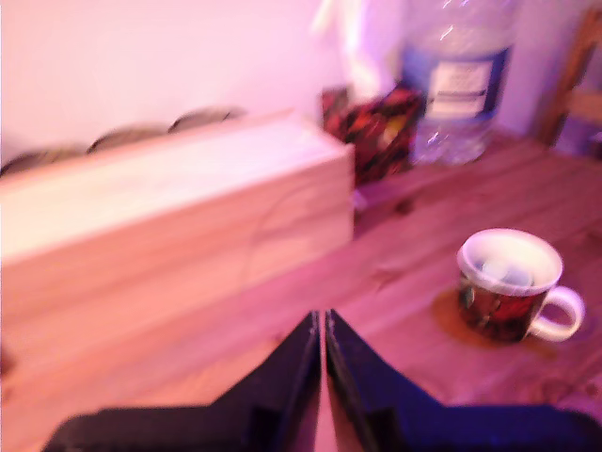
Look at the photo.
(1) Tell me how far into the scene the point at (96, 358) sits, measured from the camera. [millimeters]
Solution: 417 mm
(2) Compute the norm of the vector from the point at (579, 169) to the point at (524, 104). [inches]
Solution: 8.1 in
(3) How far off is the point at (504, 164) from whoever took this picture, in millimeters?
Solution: 676 mm
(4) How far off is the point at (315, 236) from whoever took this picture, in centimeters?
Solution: 49.4 cm
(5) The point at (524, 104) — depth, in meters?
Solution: 0.799 m
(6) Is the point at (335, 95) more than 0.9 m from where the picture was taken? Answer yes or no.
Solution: No
